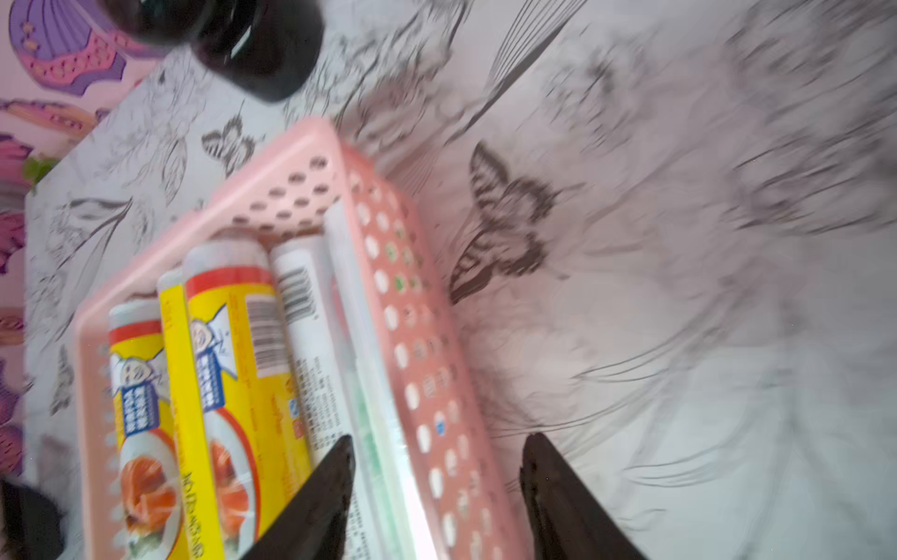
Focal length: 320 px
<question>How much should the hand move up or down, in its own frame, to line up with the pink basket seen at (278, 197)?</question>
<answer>4.8 cm up.</answer>
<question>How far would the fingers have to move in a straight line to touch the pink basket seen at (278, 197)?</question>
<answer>14.4 cm.</answer>
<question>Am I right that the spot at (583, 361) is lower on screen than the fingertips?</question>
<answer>No.</answer>
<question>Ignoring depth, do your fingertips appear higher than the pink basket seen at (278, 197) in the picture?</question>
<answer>No.</answer>
